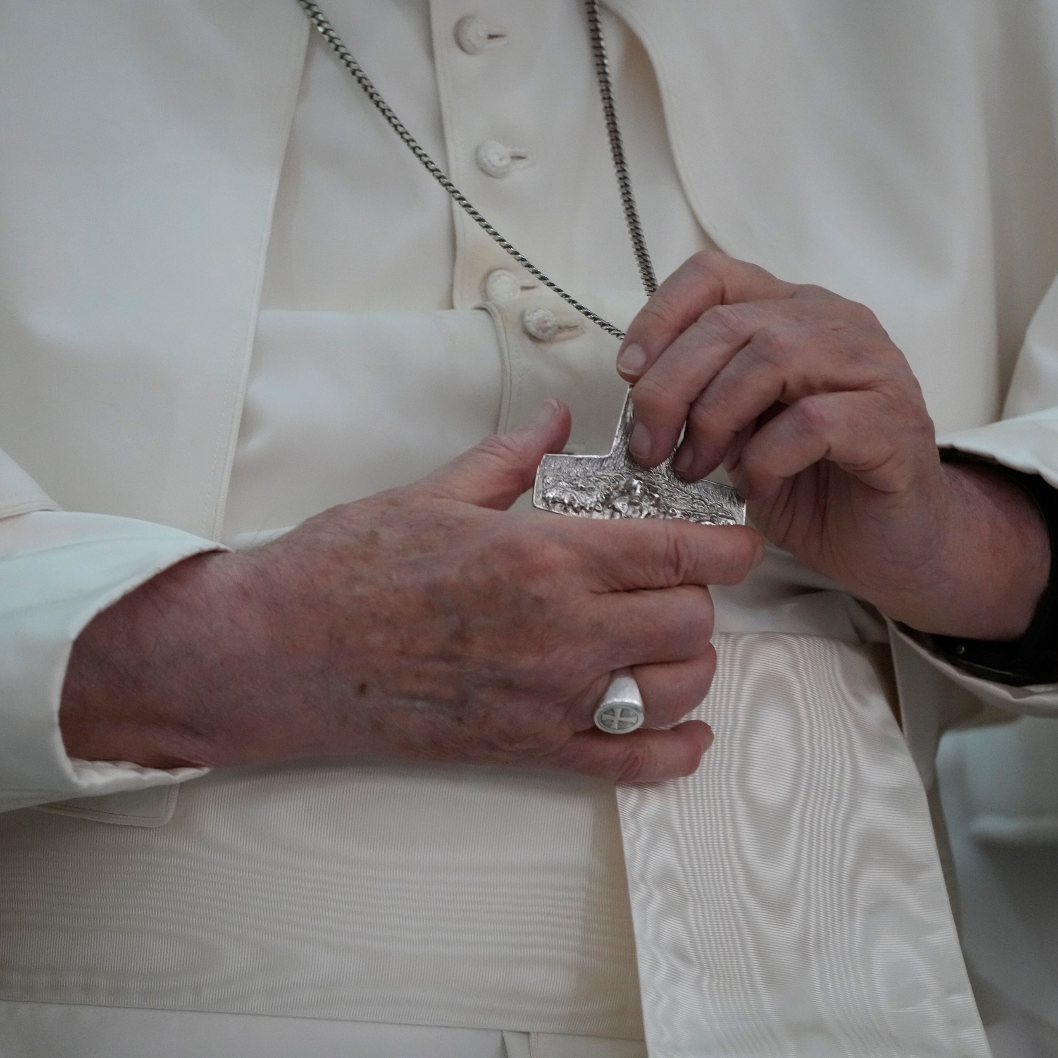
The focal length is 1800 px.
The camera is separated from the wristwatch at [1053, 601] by 0.547 meters.
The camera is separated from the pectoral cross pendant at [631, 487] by 0.504 meters.
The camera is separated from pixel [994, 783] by 0.665 meters.
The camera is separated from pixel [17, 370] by 0.540 meters.
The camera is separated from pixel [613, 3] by 0.618 meters.
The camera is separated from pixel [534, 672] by 0.483 meters.
